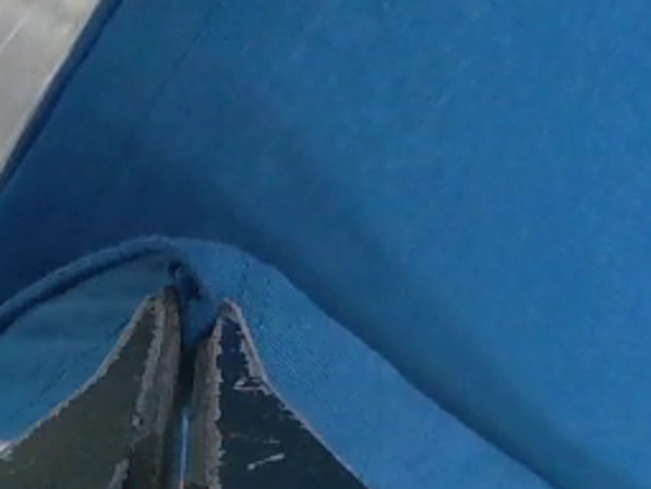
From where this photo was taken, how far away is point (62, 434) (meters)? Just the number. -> 0.091
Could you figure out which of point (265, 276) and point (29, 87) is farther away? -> point (265, 276)
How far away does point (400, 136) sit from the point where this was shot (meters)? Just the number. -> 0.249
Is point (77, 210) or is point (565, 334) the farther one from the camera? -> point (565, 334)
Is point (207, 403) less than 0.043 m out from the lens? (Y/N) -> N
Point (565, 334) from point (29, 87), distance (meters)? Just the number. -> 0.183
